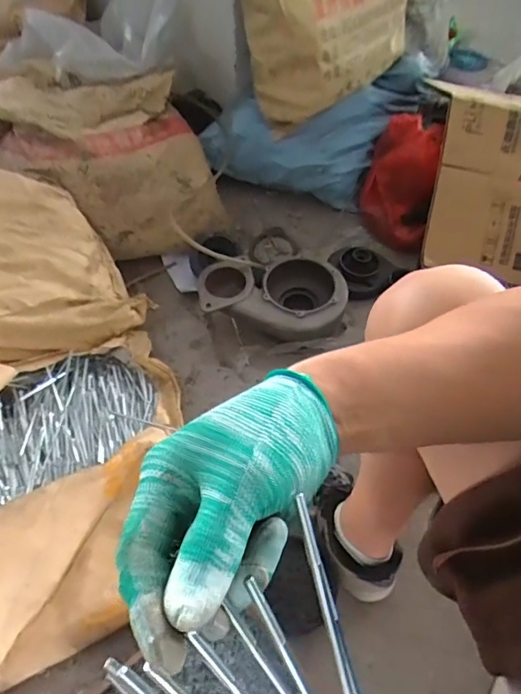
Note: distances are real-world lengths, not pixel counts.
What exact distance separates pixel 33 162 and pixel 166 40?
0.43 m

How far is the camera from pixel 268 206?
1173 millimetres

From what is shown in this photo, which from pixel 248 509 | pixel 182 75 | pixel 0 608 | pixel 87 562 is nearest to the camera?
pixel 248 509

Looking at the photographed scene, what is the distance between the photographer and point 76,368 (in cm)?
86.9

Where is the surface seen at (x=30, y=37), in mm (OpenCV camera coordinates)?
(-493, -665, 1000)

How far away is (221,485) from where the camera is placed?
8.41 inches

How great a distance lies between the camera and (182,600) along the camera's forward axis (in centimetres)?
19.2

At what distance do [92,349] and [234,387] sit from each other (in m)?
0.27

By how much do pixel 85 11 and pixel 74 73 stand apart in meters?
0.45

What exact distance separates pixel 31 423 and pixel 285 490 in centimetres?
70.6

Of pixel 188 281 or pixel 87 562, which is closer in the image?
pixel 87 562

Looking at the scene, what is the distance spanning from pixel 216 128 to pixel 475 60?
86.0 centimetres

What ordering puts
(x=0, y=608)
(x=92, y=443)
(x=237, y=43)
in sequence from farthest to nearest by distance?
(x=237, y=43)
(x=92, y=443)
(x=0, y=608)

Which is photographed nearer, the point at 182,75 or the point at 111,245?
the point at 111,245

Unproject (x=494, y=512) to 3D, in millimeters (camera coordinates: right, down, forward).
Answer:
(191, 135, 380)

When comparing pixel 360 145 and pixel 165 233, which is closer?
pixel 165 233

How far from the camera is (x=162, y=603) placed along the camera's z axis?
19.5 cm

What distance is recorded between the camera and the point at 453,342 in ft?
0.97

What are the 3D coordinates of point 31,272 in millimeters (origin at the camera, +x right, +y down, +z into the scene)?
(-398, -130, 809)

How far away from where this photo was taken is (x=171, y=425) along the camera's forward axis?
793 mm

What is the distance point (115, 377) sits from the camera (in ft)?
2.83

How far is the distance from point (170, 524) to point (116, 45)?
1177mm

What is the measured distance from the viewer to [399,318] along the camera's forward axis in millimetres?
423
